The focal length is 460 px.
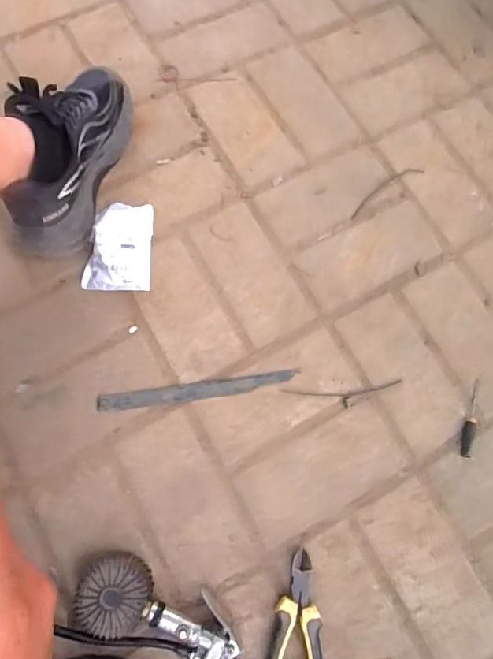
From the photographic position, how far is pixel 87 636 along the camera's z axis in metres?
0.442

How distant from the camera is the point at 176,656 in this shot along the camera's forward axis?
451 millimetres

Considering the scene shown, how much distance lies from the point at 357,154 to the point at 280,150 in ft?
0.356

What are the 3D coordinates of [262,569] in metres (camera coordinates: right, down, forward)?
(0.017, 0.255, 0.486)

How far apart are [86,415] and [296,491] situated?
255 mm

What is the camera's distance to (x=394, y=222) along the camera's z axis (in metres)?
0.608

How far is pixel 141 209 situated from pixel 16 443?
0.308 metres

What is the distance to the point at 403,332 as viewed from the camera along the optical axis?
56.8cm

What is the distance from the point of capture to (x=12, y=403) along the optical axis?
21.01 inches

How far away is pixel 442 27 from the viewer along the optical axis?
0.708m

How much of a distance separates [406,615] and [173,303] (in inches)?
16.91

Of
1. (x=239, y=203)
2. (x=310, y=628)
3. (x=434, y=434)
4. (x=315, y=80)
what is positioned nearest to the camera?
(x=310, y=628)

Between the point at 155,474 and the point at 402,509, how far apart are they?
0.910ft

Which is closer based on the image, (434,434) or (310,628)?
(310,628)

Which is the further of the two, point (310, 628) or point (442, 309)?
point (442, 309)

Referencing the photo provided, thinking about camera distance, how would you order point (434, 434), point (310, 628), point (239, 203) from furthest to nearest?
point (239, 203), point (434, 434), point (310, 628)

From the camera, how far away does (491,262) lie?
1.956ft

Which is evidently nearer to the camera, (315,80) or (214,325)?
(214,325)

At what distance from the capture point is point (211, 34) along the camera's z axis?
2.271ft

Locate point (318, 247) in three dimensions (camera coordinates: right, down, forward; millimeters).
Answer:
(93, -106, 593)

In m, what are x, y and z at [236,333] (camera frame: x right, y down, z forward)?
(-0.012, 0.004, 0.558)

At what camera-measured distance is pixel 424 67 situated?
68.7cm

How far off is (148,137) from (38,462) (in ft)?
1.460
